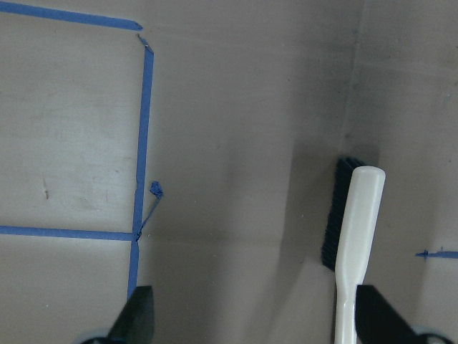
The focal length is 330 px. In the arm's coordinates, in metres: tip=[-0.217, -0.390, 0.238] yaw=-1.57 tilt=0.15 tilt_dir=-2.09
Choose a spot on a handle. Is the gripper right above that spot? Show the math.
Handle: pixel (368, 178)
Where the gripper would land: (214, 185)
Offset right in the image ≈ 0.165 m
Offset up in the image ≈ 0.013 m
Image right, in the arm's axes = (cos(yaw), sin(yaw)) = (cos(-1.57), sin(-1.57)) = (0.001, -1.000)
Image up, in the arm's axes = (-sin(yaw), cos(yaw)) = (1.000, 0.001)
Move = offset right × image right + offset up × image up = 0.165 × (0.001, -1.000) + 0.013 × (1.000, 0.001) = (0.013, -0.165) m
New position = tip + move = (-0.217, -0.390) + (0.013, -0.165) = (-0.204, -0.555) m
Distance to move = √(0.013² + (-0.165)²) = 0.166 m
Lined up (within 0.02 m)? 0.166 ≥ 0.02, so no
